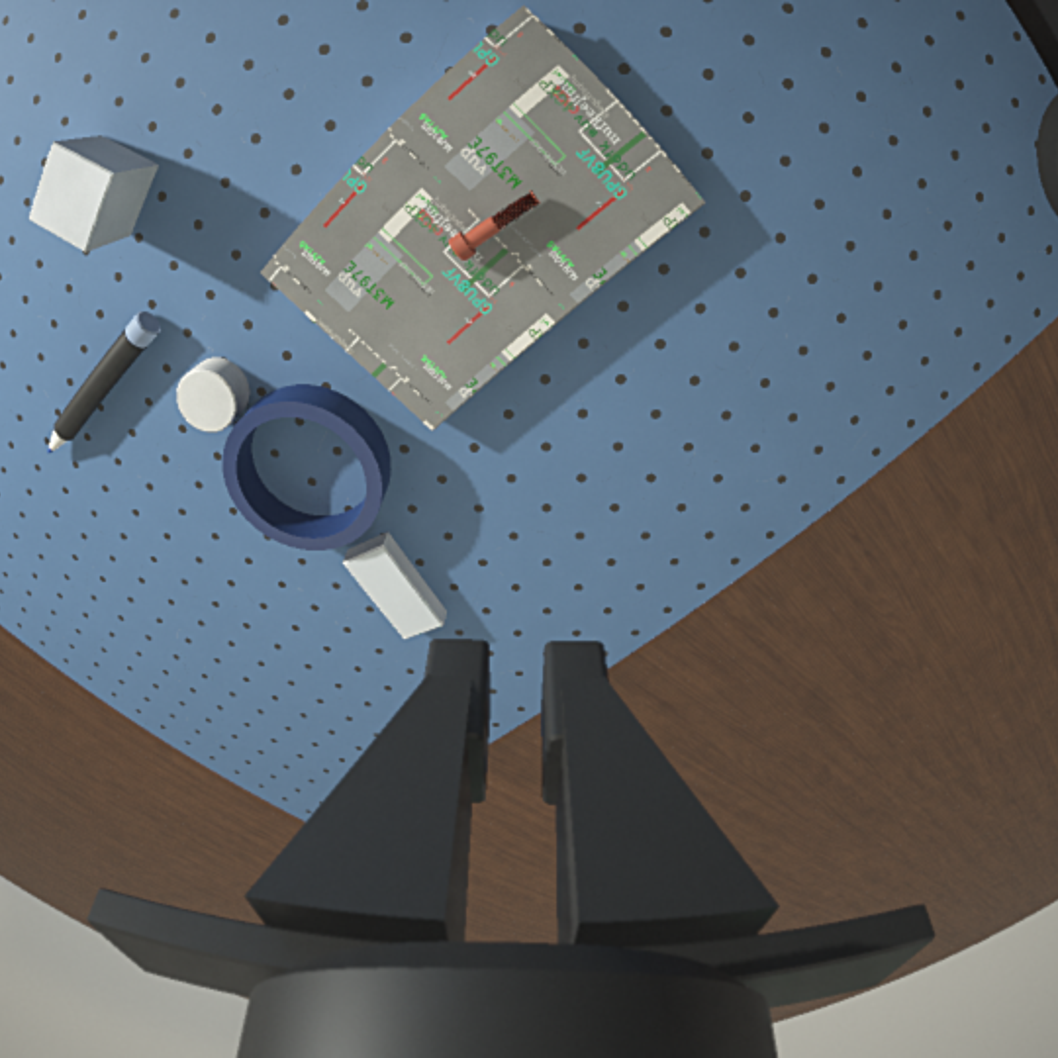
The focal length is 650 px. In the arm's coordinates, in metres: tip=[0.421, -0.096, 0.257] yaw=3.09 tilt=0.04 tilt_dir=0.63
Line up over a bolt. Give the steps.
Bolt: pixel (490, 226)
Spot straight below the gripper: (534, 330)
Error right in the picture ≈ -0.020 m
Error up in the picture ≈ 0.051 m
Picture right, in the arm's axes = (cos(yaw), sin(yaw)) = (cos(3.09), sin(3.09)) = (-0.999, 0.052)
Picture up, in the arm's axes = (-sin(yaw), cos(yaw)) = (-0.052, -0.999)
Move = error right × picture right + error up × picture up = -0.020 × (-0.999, 0.052) + 0.051 × (-0.052, -0.999) = (0.017, -0.052) m
Goal = tip + move = (0.421, -0.096) + (0.017, -0.052) = (0.438, -0.148) m
Distance to move = √(0.017² + (-0.052)²) = 0.055 m
Lined up before the move (within 0.02 m)? 0.055 ≥ 0.02, so no
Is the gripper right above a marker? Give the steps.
Marker: pixel (104, 377)
Spot straight below the gripper: (534, 330)
Error right in the picture ≈ -0.243 m
Error up in the picture ≈ -0.018 m
Picture right, in the arm's axes = (cos(yaw), sin(yaw)) = (cos(3.09), sin(3.09)) = (-0.999, 0.052)
Picture up, in the arm's axes = (-sin(yaw), cos(yaw)) = (-0.052, -0.999)
Move = error right × picture right + error up × picture up = -0.243 × (-0.999, 0.052) + (-0.018) × (-0.052, -0.999) = (0.244, 0.005) m
Goal = tip + move = (0.421, -0.096) + (0.244, 0.005) = (0.665, -0.091) m
Distance to move = √(0.244² + 0.005²) = 0.244 m
Lined up (within 0.02 m)? 0.244 ≥ 0.02, so no
